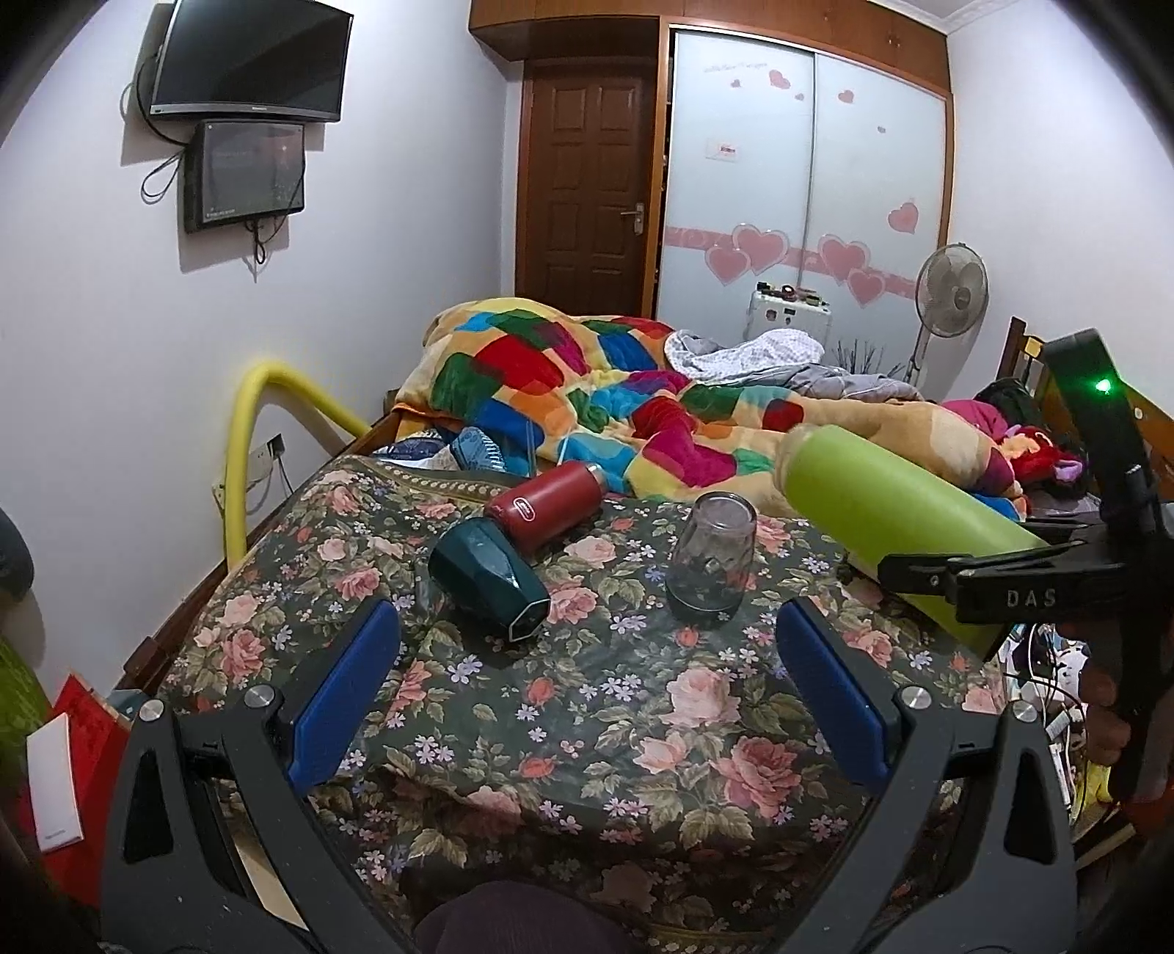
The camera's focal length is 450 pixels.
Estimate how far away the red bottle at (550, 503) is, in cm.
42.8
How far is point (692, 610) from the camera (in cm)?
37.2
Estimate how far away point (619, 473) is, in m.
0.71
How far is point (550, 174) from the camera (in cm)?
242.8
